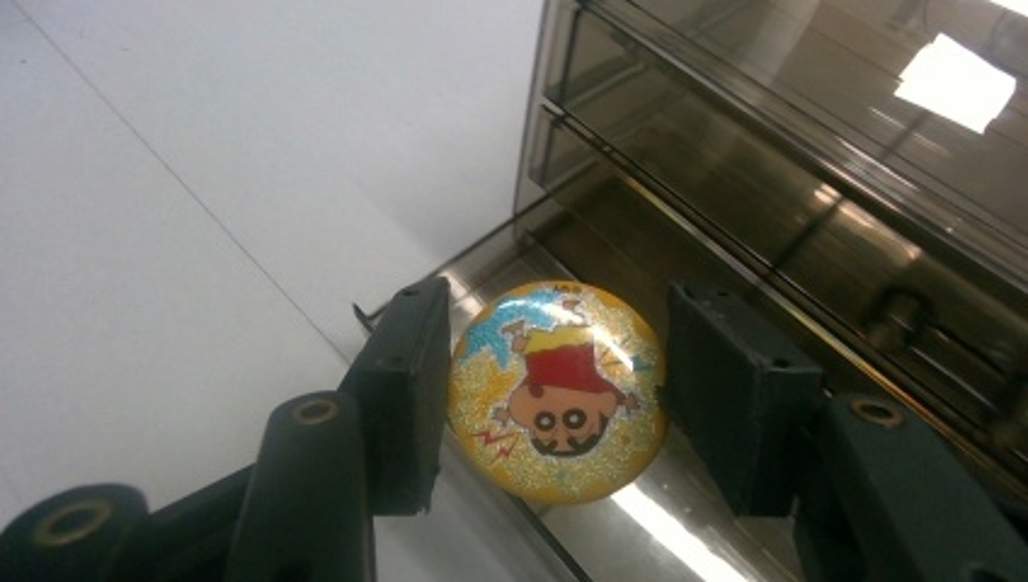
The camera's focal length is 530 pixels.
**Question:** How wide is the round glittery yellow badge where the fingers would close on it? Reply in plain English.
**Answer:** I'd estimate 3.3 cm.

